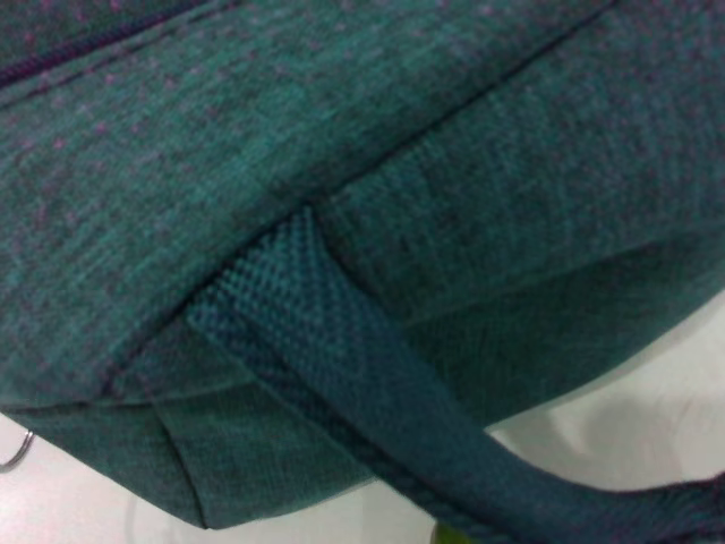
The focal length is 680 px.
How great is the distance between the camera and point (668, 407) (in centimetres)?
26.4

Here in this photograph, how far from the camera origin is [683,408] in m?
0.263

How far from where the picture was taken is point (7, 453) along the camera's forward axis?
11.15 inches
